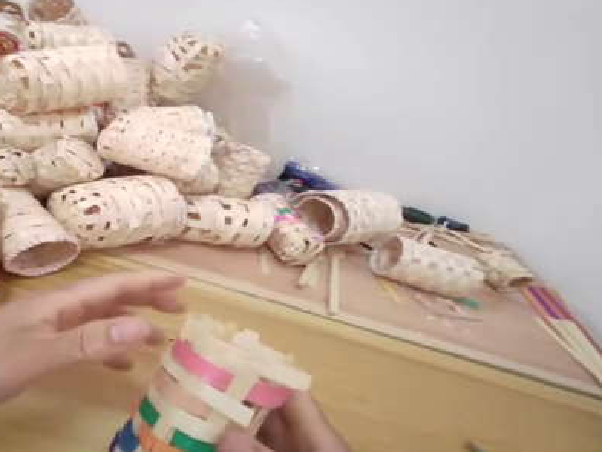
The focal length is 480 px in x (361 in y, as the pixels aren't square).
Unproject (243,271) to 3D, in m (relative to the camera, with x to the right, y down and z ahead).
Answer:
(-0.064, 0.064, 0.535)

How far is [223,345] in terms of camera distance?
23.0 cm

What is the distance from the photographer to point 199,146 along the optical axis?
17.85 inches

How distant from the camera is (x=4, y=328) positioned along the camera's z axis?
0.195 meters

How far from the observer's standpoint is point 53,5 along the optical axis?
0.518 m

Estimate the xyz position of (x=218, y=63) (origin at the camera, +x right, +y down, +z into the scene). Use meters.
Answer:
(-0.106, -0.288, 0.615)

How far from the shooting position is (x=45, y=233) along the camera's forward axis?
1.155 feet

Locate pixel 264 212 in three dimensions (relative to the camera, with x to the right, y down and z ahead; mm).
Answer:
(-40, -19, 533)

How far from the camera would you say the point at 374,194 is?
0.645 m

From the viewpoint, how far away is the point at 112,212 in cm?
39.6

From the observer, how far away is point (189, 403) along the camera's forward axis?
23.0 cm

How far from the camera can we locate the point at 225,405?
0.737ft

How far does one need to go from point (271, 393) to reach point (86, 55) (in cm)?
39.5
